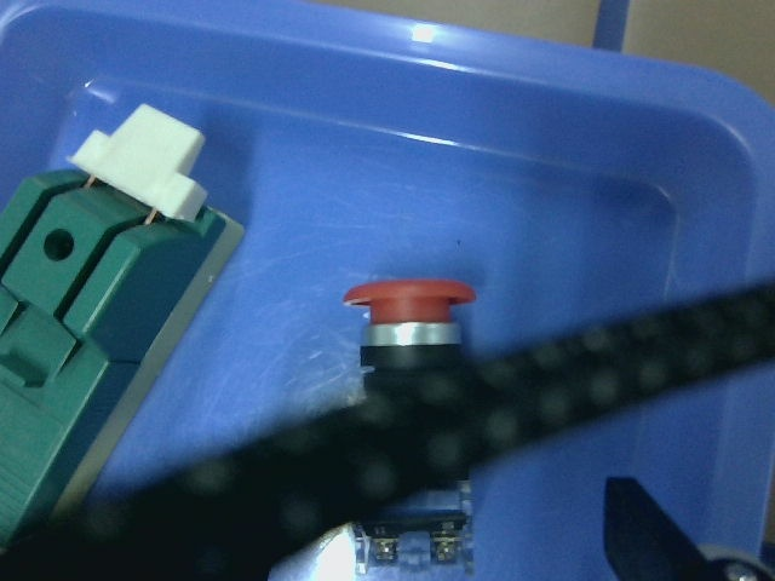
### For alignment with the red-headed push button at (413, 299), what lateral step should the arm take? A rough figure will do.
6mm left.

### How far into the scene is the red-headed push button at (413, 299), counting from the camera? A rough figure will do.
Around 155mm.

